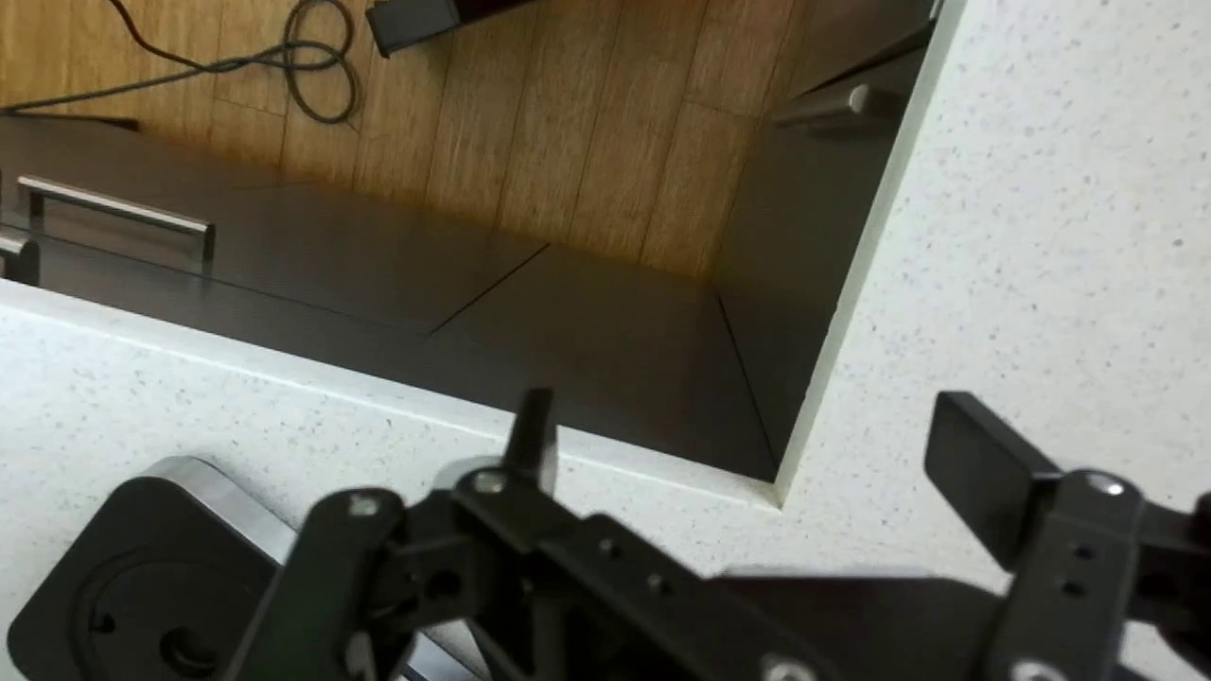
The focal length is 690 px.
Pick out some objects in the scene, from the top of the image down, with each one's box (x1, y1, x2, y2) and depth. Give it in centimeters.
- dark brown cabinet: [0, 117, 775, 480], 67.6 cm
- black and silver device: [9, 457, 476, 681], 38.7 cm

